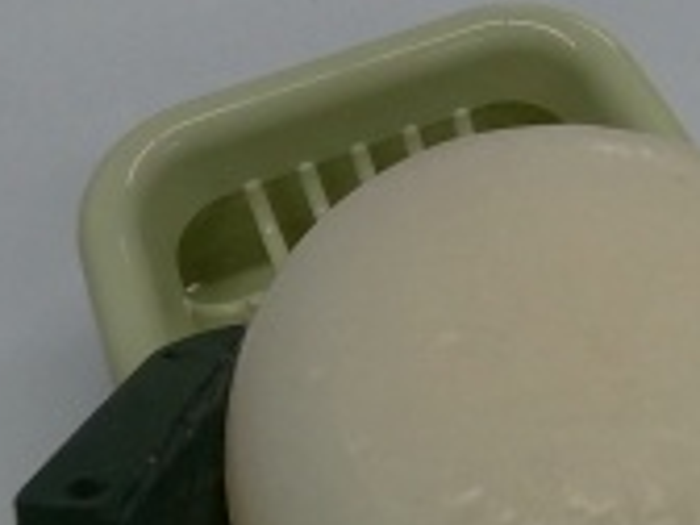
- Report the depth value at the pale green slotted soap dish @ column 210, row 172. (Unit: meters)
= 0.140
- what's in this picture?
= a rounded cream object up close, partly covering a pale green slotted dish on a plain greyish surface, with a dark gripper part at the lower left.
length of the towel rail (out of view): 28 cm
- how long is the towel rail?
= 28 cm
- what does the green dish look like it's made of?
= shiny plastic, it seems
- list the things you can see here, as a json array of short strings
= ["pale green slotted dish", "rounded cream object", "dark gripper part", "plain greyish surface"]
